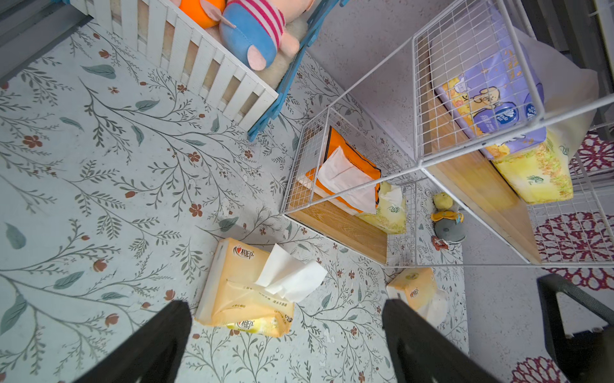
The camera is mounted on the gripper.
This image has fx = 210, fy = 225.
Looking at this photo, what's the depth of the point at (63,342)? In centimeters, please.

about 21.1 centimeters

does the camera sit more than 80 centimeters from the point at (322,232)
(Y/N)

N

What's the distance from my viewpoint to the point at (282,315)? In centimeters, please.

about 28.3 centimeters

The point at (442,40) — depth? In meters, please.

about 0.247 meters

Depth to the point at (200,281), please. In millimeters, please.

about 288 millimeters

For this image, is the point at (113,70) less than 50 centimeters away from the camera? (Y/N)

Y

